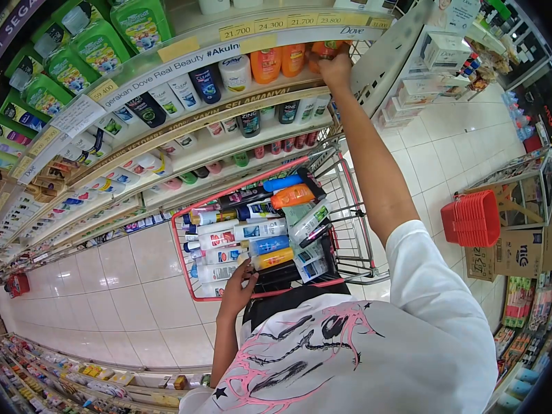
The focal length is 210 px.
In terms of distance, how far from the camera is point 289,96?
0.462 meters

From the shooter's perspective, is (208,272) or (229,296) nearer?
(229,296)

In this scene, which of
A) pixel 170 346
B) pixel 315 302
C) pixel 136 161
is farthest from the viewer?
pixel 170 346

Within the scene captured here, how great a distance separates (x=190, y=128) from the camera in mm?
457

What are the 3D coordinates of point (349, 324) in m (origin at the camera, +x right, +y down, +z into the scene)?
(0.106, 0.165, 0.254)

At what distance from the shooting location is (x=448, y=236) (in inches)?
60.48

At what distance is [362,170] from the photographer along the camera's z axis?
0.323 m

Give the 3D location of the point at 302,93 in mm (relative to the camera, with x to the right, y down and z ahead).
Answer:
(68, -281, 467)

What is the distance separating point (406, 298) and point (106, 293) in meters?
2.268

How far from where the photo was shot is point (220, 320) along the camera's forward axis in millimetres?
436

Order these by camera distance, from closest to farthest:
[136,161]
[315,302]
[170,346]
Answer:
[315,302], [136,161], [170,346]

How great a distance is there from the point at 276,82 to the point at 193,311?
1.579m

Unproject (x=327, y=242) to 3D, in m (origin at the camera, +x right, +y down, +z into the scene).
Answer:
(0.171, 0.117, 0.679)

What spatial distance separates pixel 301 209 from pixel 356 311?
0.435 m

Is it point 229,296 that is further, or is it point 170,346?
point 170,346

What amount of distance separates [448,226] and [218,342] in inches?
85.36

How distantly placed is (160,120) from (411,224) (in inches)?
21.26

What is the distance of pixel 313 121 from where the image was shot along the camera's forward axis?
27.98 inches

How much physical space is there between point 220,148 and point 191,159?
0.117 metres

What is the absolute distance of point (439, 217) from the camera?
157.2 centimetres

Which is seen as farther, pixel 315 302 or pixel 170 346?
pixel 170 346

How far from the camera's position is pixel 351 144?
34.0 cm

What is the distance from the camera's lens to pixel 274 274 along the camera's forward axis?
0.663 meters
